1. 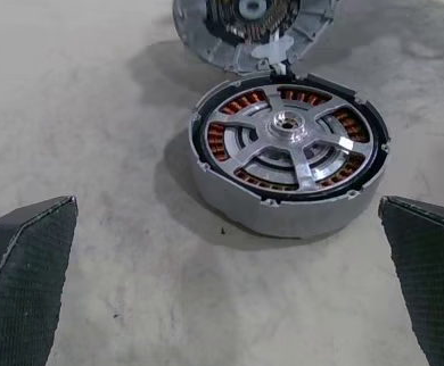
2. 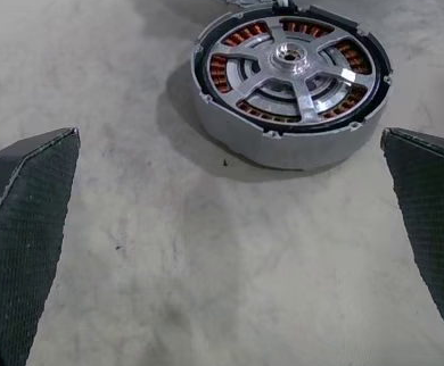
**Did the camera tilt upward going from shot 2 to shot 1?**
yes

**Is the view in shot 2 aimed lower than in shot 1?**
yes

